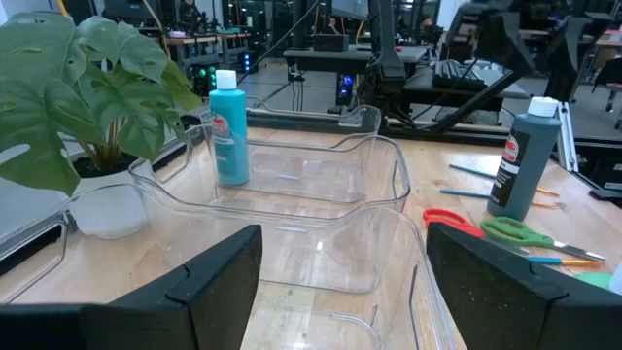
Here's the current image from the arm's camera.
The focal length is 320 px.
- the plant at pixel (x=109, y=108) left-right offset: left: 17.9 centimeters
- EE-frame delta to the light blue bottle at pixel (x=227, y=97): left: 12.6 centimeters, up: 1.3 centimeters and forward: 33.5 centimeters
- the dark bottle at pixel (x=535, y=131) lateral displacement: right: 25.1 centimeters
- fingertip plane to the plant at pixel (x=109, y=108): 16.3 centimeters
